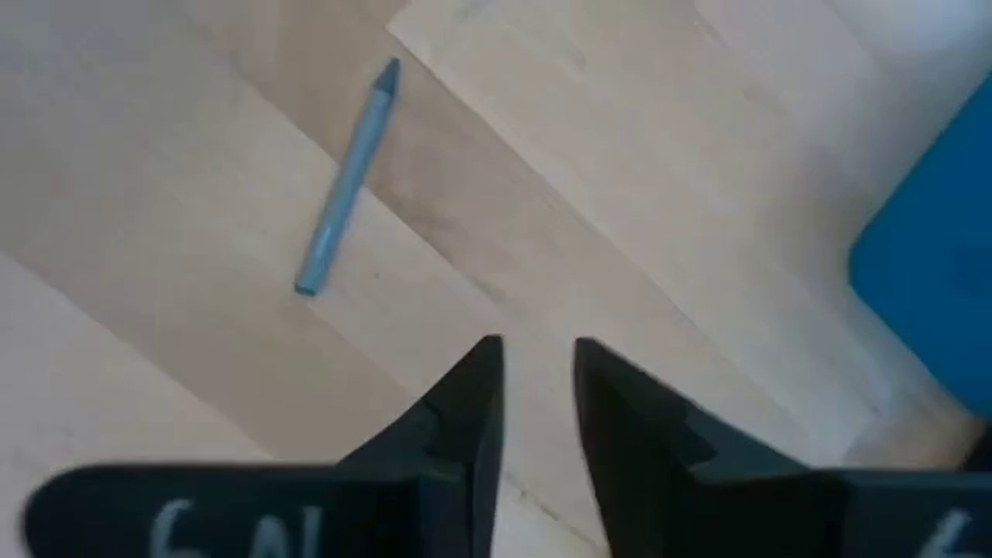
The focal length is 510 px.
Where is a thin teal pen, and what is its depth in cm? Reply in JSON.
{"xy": [369, 129], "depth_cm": 17.8}
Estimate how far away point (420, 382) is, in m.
0.186
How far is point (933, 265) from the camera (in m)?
0.175
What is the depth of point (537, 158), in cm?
19.0
